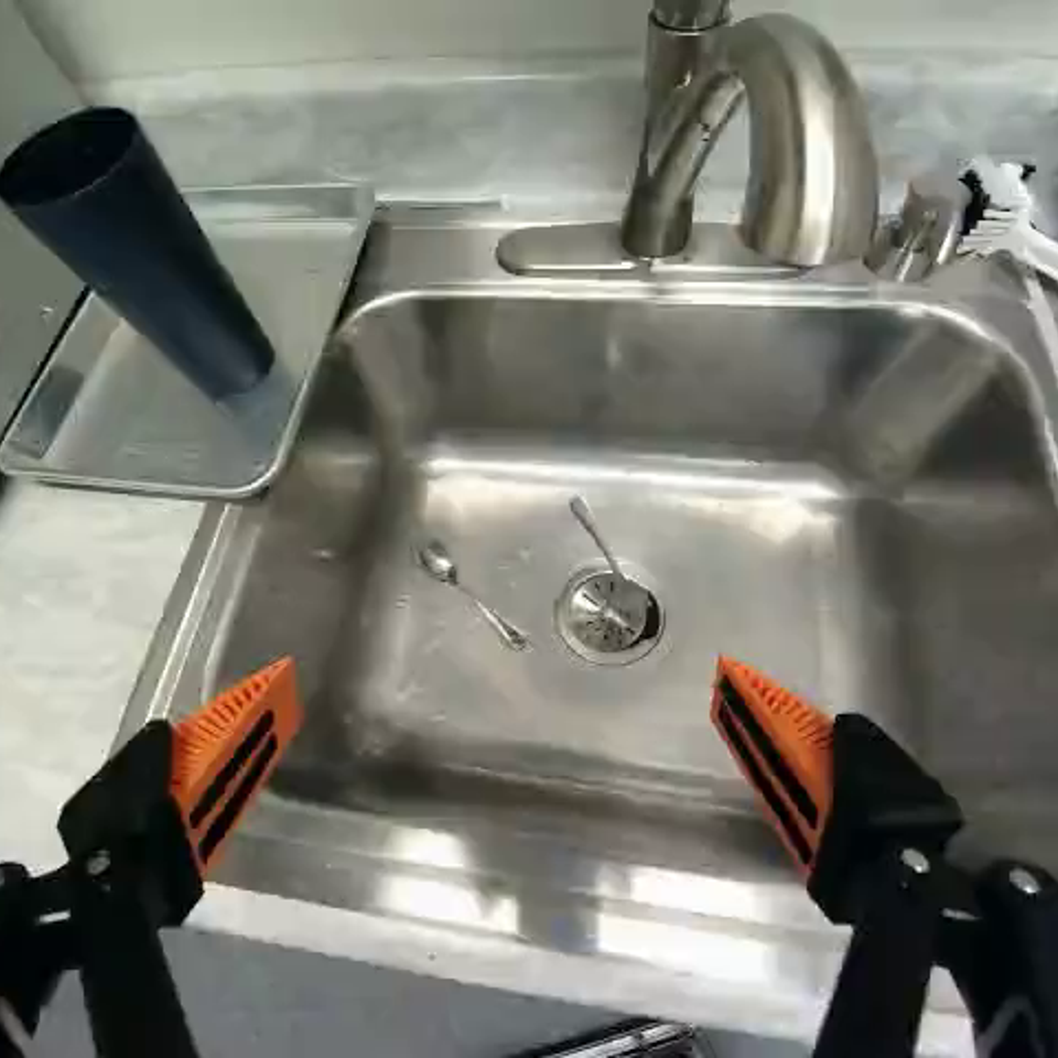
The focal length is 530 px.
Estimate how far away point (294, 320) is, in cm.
45.5
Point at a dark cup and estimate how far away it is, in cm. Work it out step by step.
Position in the image: (164, 285)
Edge pixels: (103, 298), (189, 212)
Span in the image = √((189 − 103)² + (298 − 212)²) = 122 px
True span ≈ 7.6 cm
Depth = focal length × true span ÷ span in the image = 530 × 7.6 ÷ 122 = 33.0 cm
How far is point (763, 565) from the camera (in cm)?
55.8
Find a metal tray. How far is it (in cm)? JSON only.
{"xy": [111, 419], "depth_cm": 43.6}
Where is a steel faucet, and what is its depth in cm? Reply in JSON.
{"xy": [812, 186], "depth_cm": 19.5}
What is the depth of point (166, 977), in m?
0.085
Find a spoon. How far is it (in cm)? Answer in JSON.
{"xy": [433, 556], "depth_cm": 58.5}
